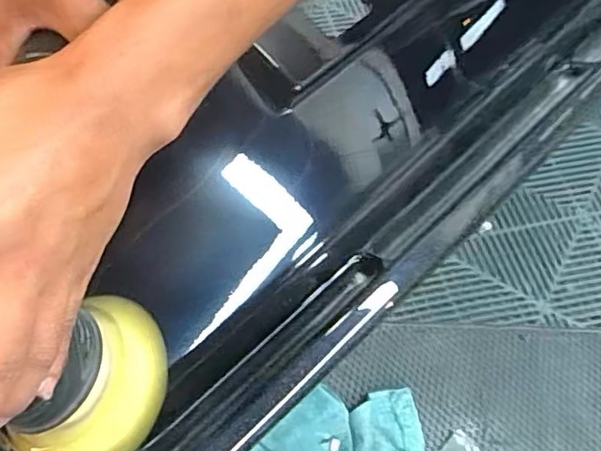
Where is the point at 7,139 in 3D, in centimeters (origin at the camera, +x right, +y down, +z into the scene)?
(-11.4, -3.4, 20.8)

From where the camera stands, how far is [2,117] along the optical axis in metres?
0.210

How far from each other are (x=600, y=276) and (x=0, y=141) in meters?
1.021

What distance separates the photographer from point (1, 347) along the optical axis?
210 mm

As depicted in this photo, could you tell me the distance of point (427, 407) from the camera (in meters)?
0.859

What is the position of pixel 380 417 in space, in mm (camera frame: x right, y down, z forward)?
(104, 270, 816)

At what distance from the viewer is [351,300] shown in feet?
1.267

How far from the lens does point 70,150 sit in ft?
0.724

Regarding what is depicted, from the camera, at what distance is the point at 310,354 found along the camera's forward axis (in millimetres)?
368

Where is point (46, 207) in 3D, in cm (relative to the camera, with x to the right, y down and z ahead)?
(-10.1, -0.8, 21.4)

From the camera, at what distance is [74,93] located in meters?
0.223

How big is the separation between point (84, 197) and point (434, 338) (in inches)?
30.90

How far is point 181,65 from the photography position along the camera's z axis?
0.243 m

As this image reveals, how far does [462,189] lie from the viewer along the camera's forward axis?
44.1 cm
